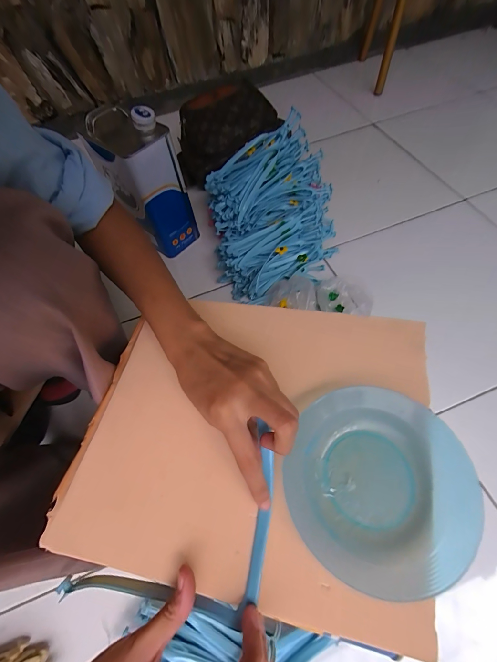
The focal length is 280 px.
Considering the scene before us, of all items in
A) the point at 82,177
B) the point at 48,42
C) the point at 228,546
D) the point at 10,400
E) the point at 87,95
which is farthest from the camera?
the point at 87,95

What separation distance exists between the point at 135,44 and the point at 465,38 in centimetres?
113.9

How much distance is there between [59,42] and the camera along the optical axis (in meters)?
0.747

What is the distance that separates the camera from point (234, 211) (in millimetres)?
574

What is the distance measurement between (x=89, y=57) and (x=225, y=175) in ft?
2.054

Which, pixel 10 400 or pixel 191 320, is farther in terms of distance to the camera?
pixel 10 400

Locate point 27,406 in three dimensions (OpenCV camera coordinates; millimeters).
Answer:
(-318, 109, 408)

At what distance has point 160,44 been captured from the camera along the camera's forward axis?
0.812m

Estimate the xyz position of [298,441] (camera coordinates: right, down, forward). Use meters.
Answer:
(0.040, 0.087, 0.223)

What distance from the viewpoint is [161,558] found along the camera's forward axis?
0.209 m

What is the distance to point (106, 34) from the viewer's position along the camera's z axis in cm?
76.0

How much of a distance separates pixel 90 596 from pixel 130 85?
121.2cm

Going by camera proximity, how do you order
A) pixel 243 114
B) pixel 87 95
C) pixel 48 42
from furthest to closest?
pixel 87 95 → pixel 48 42 → pixel 243 114

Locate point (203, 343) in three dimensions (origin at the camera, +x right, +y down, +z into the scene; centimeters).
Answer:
(-3.9, 1.1, 24.8)

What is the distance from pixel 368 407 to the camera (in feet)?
0.764

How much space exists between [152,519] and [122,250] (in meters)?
0.238

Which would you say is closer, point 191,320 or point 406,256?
point 191,320

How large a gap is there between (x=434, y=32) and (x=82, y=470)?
1550 millimetres

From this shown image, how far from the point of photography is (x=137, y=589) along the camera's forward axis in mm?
217

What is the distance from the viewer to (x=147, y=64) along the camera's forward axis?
2.719ft

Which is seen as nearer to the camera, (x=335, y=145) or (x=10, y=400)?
(x=10, y=400)

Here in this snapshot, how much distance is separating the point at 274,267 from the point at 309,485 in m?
0.445

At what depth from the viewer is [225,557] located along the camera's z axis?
0.676ft
